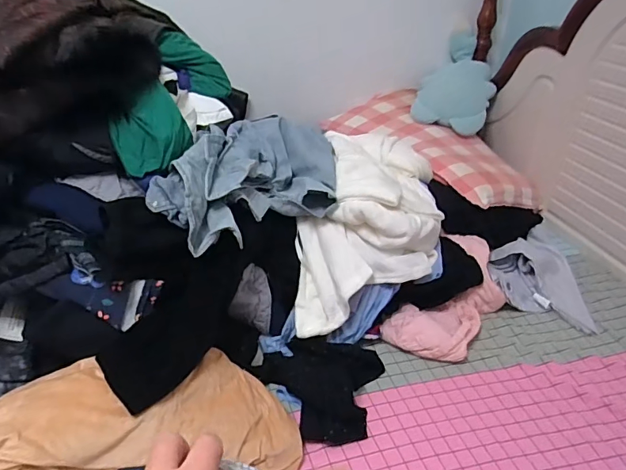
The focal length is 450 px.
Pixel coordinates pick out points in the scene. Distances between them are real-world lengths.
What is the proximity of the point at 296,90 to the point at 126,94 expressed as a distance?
3.751ft

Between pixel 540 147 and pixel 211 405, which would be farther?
pixel 540 147

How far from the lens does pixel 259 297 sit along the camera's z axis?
95.6cm

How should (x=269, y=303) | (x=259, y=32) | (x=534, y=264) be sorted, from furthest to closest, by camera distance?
(x=259, y=32), (x=534, y=264), (x=269, y=303)

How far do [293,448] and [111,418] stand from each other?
0.992 feet

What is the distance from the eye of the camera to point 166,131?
83.5cm

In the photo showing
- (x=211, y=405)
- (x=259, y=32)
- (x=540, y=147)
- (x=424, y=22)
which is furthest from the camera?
(x=259, y=32)

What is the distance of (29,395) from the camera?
2.228ft

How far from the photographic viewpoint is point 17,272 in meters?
0.77

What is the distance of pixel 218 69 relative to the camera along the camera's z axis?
112.3 cm

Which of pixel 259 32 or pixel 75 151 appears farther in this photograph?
pixel 259 32

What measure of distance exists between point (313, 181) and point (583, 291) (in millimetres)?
794

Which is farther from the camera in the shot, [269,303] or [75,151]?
[269,303]

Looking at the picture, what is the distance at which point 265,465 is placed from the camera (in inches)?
29.00

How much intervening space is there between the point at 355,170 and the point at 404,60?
831mm

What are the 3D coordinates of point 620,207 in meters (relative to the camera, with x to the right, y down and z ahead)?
(0.870, -0.078, 1.256)

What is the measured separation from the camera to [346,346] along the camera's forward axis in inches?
37.40

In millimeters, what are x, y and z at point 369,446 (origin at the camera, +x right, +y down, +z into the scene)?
(103, 383, 804)

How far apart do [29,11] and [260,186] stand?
53.5 centimetres

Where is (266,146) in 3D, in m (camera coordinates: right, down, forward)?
(-0.109, -0.206, 1.049)

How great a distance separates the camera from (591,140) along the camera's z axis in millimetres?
1325

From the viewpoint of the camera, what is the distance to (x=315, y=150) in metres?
1.09

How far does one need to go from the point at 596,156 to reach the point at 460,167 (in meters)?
0.41
